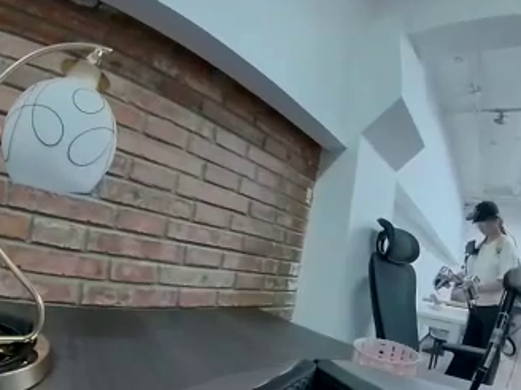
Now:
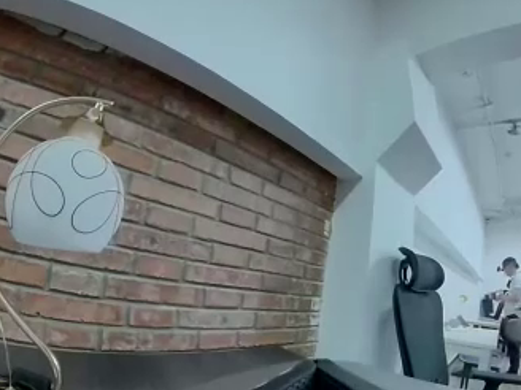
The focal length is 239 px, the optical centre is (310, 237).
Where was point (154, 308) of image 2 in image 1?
[136, 263]
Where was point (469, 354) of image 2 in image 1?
[440, 328]
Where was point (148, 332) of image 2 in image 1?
[129, 287]
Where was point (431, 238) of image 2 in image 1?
[410, 216]
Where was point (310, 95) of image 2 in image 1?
[300, 63]
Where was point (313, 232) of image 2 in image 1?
[295, 198]
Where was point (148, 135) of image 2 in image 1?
[136, 91]
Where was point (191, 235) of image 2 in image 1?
[174, 192]
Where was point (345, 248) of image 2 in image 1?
[325, 216]
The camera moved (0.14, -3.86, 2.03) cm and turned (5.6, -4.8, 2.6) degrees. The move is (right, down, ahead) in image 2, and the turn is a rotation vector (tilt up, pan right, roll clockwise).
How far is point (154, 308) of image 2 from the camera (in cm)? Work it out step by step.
In image 1: (136, 263)
Lens distortion: too large to triangulate
Estimated depth ~ 50.0 cm
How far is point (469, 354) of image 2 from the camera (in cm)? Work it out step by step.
In image 1: (440, 328)
Lens distortion: too large to triangulate
Estimated depth ~ 109.8 cm
